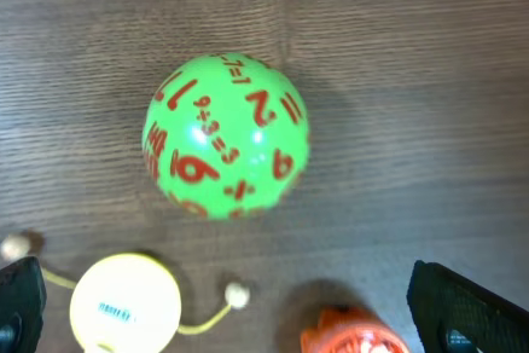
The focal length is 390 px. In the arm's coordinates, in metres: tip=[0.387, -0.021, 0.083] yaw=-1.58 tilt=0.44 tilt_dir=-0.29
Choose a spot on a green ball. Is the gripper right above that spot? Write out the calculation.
Green ball: pixel (225, 145)
Where the gripper would land: (219, 228)
Gap right in the image: about 0.000 m
Gap up in the image: about 0.031 m
Image right, in the arm's axes = (cos(yaw), sin(yaw)) = (cos(-1.58), sin(-1.58)) = (-0.009, -1.000)
Image up, in the arm's axes = (-sin(yaw), cos(yaw)) = (1.000, -0.009)
Move = gap right * image right + gap up * image up = 0.000 * (-0.009, -1.000) + 0.031 * (1.000, -0.009) = (0.031, 0.000) m
Target = tip + move = (0.387, -0.021) + (0.031, 0.000) = (0.418, -0.021) m
Distance to move = sqrt(0.031^2 + 0.000^2) = 0.031 m
Lined up (within 0.02 m)? 0.031 >= 0.02, so no
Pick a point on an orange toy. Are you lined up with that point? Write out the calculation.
Orange toy: pixel (352, 333)
Where the gripper would land: (219, 228)
Gap right in the image: about 0.063 m
Gap up in the image: about -0.055 m
Image right, in the arm's axes = (cos(yaw), sin(yaw)) = (cos(-1.58), sin(-1.58)) = (-0.009, -1.000)
Image up, in the arm's axes = (-sin(yaw), cos(yaw)) = (1.000, -0.009)
Move = gap right * image right + gap up * image up = 0.063 * (-0.009, -1.000) + (-0.055) * (1.000, -0.009) = (-0.056, -0.063) m
Target = tip + move = (0.387, -0.021) + (-0.056, -0.063) = (0.331, -0.084) m
Distance to move = sqrt((-0.056)^2 + (-0.063)^2) = 0.084 m
Lined up (within 0.02 m)? 0.084 >= 0.02, so no
